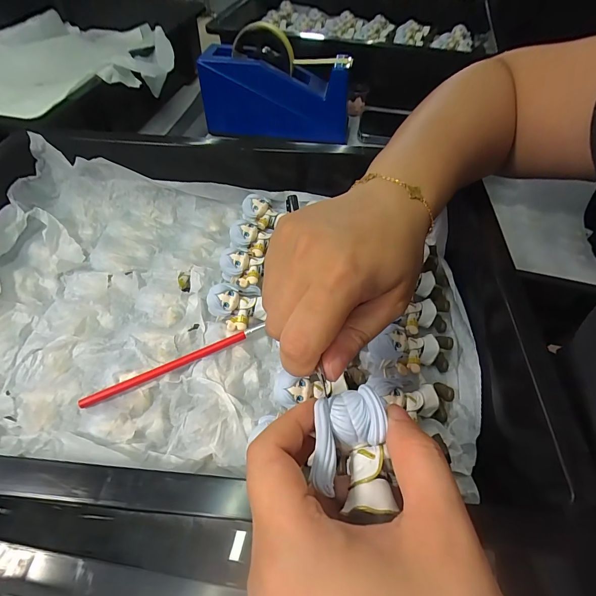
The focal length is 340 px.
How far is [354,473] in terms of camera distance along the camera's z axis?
0.136 meters

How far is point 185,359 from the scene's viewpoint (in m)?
0.255

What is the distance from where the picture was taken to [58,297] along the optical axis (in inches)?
11.82

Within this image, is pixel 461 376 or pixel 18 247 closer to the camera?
pixel 461 376

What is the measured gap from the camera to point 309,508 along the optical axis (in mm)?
105

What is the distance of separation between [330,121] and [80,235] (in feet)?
1.178

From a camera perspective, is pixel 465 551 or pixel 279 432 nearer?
pixel 465 551

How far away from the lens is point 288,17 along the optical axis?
61.7cm

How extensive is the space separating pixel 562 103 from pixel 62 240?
0.425 m

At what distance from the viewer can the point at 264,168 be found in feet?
1.209

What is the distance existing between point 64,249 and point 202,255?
13.0cm

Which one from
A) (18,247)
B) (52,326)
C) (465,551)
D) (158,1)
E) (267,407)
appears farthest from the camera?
(158,1)

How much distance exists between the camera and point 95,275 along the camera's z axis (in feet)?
0.971

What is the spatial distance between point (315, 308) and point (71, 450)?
18.3cm

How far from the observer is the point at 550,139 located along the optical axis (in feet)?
0.807

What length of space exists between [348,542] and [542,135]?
0.291m

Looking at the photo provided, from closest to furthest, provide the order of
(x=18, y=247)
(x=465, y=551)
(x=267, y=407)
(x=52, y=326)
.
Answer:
(x=465, y=551)
(x=267, y=407)
(x=52, y=326)
(x=18, y=247)

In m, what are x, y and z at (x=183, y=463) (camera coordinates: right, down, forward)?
(-0.071, 0.103, 0.210)

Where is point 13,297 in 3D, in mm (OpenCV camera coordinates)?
(-237, 0, 284)

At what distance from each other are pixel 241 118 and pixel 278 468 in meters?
0.471

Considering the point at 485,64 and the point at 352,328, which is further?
the point at 485,64

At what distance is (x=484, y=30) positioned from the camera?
0.642 meters

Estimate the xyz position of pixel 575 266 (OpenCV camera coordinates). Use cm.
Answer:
(49.1, -5.5, 60.0)
